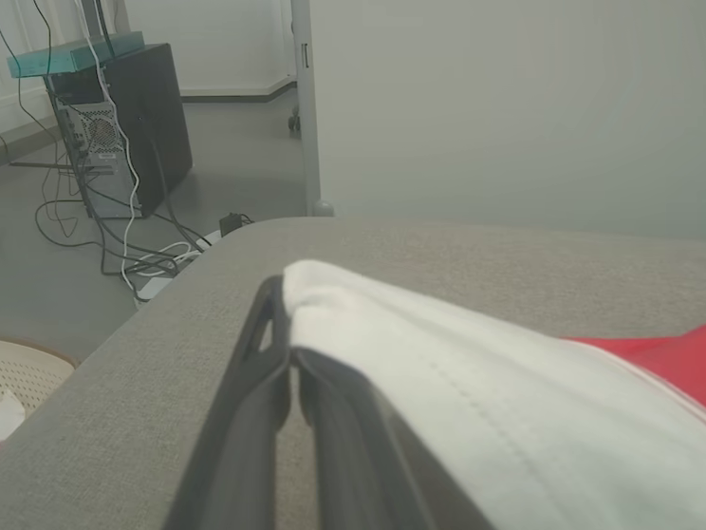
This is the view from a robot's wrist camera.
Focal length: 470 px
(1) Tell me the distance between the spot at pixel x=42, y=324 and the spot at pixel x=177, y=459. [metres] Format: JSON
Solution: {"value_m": 0.967}
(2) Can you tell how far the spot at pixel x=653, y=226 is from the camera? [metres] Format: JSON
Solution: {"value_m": 0.709}
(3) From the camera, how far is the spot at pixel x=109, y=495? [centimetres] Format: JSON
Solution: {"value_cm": 22.5}
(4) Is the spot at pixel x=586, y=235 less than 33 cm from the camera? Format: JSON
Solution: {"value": false}
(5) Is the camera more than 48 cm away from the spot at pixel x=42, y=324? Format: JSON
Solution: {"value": true}
